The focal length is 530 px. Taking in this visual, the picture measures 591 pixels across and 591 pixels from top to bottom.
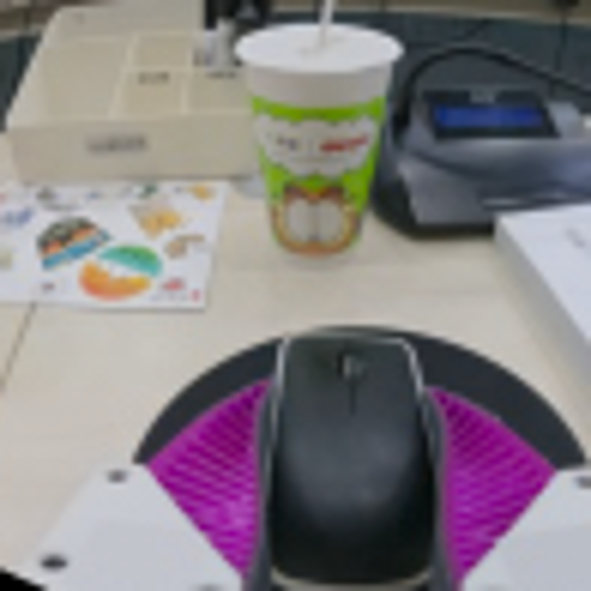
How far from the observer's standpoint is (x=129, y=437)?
9.71 inches

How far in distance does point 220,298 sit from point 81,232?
0.129 m

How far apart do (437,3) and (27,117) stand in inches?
50.91

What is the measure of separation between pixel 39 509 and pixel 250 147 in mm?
303

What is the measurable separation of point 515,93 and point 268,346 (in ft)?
0.991

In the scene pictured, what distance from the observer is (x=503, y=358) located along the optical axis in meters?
0.275

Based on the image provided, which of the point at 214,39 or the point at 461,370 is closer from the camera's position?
the point at 461,370

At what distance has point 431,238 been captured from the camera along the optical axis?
0.356 m

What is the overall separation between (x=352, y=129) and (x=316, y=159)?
0.084ft

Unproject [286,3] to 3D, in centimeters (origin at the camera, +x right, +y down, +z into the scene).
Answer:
(-3.9, -78.0, 127.0)

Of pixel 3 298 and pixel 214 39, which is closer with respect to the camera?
pixel 3 298

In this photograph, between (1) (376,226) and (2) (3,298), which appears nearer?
(2) (3,298)

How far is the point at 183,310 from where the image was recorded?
312 mm

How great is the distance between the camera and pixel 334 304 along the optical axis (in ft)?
1.025

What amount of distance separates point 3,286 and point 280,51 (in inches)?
9.43

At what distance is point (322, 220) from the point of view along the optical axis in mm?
310

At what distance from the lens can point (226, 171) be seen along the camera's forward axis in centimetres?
41.3

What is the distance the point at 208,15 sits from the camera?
41.7 centimetres

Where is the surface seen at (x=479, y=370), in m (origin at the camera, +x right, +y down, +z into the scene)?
(0.095, 0.042, 0.266)

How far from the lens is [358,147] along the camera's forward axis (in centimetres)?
28.0

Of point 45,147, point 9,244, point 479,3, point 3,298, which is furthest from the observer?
point 479,3

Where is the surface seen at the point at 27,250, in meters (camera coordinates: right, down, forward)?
(-0.197, -0.024, 0.351)

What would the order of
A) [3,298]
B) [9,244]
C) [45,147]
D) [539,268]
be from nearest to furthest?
[539,268] → [3,298] → [9,244] → [45,147]
